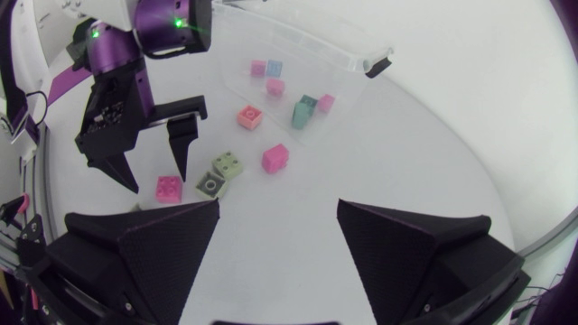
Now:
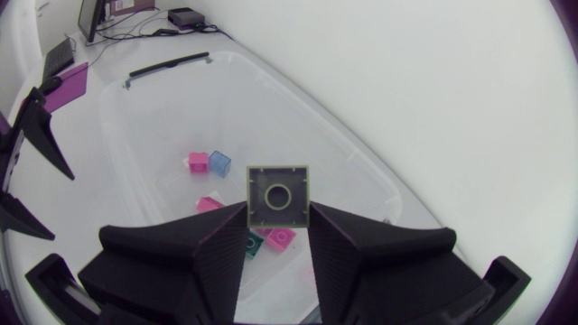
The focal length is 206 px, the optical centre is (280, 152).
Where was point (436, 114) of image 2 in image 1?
[416, 34]
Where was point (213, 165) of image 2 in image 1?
[268, 71]
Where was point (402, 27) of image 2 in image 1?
out of view
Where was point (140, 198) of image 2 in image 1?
[214, 93]
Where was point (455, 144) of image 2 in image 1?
[436, 54]
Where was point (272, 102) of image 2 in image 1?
[310, 16]
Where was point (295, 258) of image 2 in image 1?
[340, 120]
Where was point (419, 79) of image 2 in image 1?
[399, 13]
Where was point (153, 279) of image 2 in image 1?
on the gripper
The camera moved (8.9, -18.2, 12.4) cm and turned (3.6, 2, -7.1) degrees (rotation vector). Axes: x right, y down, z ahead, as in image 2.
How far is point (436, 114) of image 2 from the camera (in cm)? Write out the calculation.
Same point in image 1: (416, 34)
Lens distortion: too large to triangulate
Depth ≈ 33.3 cm
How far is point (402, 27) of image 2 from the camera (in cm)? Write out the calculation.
Same point in image 1: out of view, so can't triangulate
Depth ≈ 30.7 cm
